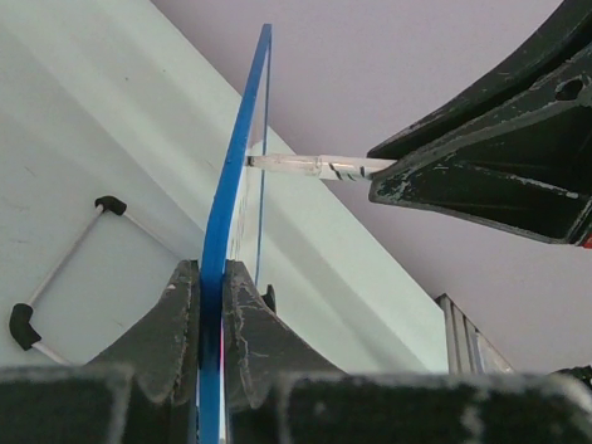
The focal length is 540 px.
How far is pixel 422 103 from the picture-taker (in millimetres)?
796

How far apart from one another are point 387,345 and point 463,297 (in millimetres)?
316

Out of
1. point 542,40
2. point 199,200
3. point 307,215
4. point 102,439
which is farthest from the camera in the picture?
point 307,215

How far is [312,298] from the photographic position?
0.57 meters

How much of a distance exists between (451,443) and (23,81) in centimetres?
47.6

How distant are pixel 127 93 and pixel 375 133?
1.320 ft

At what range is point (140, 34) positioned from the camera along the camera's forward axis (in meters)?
0.67

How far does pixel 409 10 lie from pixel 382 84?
0.10 m

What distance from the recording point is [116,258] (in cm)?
38.0

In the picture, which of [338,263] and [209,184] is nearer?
[209,184]

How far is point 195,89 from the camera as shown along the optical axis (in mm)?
696

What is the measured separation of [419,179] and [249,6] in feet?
2.13

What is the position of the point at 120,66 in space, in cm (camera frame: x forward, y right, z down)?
(57.5, -19.6, -17.4)

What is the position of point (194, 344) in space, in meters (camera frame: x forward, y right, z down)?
(0.092, -0.018, 0.021)

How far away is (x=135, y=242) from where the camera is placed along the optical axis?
40.8cm

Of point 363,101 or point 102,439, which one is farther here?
point 363,101

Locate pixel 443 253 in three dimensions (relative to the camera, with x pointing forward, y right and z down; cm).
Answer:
(88.3, 22.4, 4.8)

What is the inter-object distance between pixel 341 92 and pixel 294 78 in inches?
2.87

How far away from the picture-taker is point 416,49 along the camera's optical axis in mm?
773

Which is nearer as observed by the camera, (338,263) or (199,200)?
(199,200)

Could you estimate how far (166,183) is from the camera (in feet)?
1.62

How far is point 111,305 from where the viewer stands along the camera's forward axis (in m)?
0.35

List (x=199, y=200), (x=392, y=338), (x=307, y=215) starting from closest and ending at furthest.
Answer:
(x=199, y=200) → (x=392, y=338) → (x=307, y=215)
